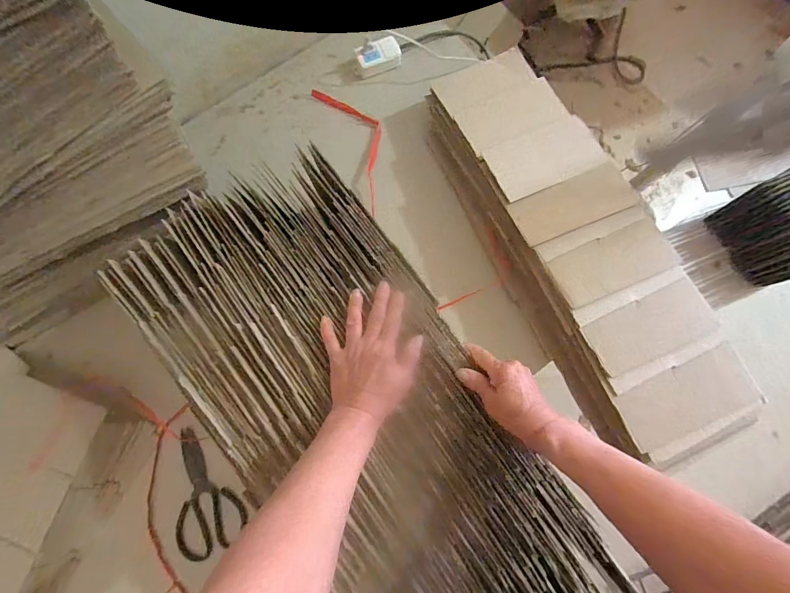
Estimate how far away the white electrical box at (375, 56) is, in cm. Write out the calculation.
Edge pixels: (356, 64), (401, 49)
Real span ≈ 9.4 cm
Apparent span = √((401 - 356)² + (64 - 49)²) = 47 px
Focal length ≈ 370 px
Distance = focal length × real span / apparent span = 370 × 9.4 / 47 = 74.0 cm
